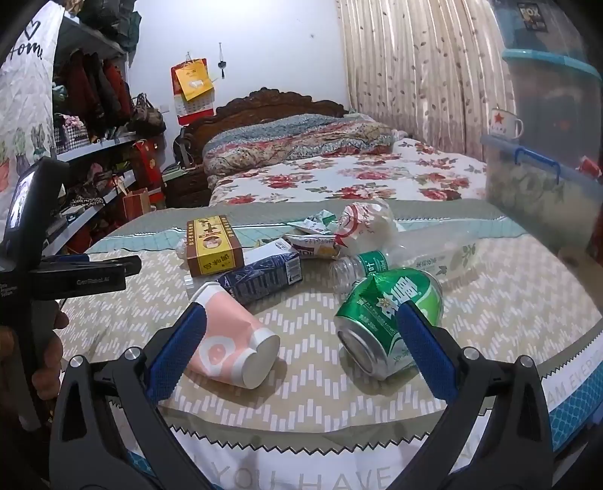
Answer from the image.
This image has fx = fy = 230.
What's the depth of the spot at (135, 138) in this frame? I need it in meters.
1.517 meters
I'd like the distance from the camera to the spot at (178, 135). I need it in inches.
74.4 inches
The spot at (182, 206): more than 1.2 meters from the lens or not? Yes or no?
yes
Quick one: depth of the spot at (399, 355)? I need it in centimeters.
14.5 centimeters
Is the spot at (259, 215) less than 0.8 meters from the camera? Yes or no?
yes
